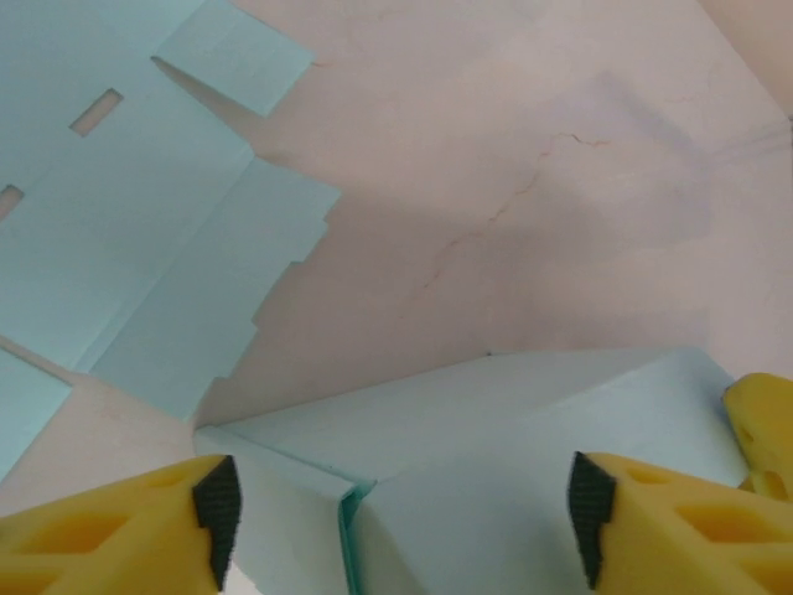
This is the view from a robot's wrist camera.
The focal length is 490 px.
**What vertical correction in the tool frame aligns the tool tip with the flat blank seen at 136,236?**
Up 2.0 cm.

